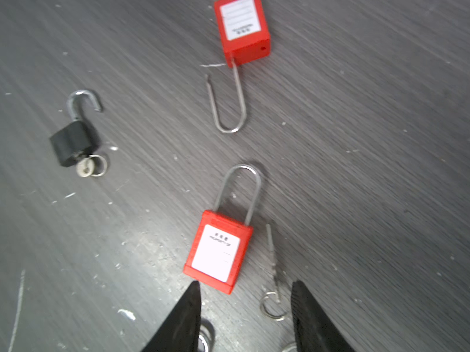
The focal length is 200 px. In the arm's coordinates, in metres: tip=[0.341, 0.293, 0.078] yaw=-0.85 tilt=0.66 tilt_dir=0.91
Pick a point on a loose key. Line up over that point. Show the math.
Loose key: at (273, 255)
Going straight down, the gripper lands at: (257, 260)
Offset right in the image: about 0.013 m
Offset up in the image: about 0.003 m
Image right, in the arm's axes = (cos(yaw), sin(yaw)) = (cos(-0.85), sin(-0.85)) = (0.660, -0.751)
Image up, in the arm's axes = (-sin(yaw), cos(yaw)) = (0.751, 0.660)
Move = offset right * image right + offset up * image up = 0.013 * (0.660, -0.751) + 0.003 * (0.751, 0.660) = (0.011, -0.008) m
Target = tip + move = (0.341, 0.293) + (0.011, -0.008) = (0.352, 0.285) m
Length of the move = sqrt(0.011^2 + (-0.008)^2) = 0.014 m
Already lined up (within 0.02 m)? 0.014 < 0.02, so yes
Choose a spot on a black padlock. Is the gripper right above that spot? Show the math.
Black padlock: at (74, 143)
Going straight down, the gripper lands at: (257, 260)
Offset right in the image: about -0.161 m
Offset up in the image: about 0.092 m
Image right, in the arm's axes = (cos(yaw), sin(yaw)) = (cos(-0.85), sin(-0.85)) = (0.660, -0.751)
Image up, in the arm's axes = (-sin(yaw), cos(yaw)) = (0.751, 0.660)
Move = offset right * image right + offset up * image up = -0.161 * (0.660, -0.751) + 0.092 * (0.751, 0.660) = (-0.037, 0.182) m
Target = tip + move = (0.341, 0.293) + (-0.037, 0.182) = (0.304, 0.475) m
Length of the move = sqrt((-0.037)^2 + 0.182^2) = 0.186 m
Lined up (within 0.02 m)? 0.186 >= 0.02, so no
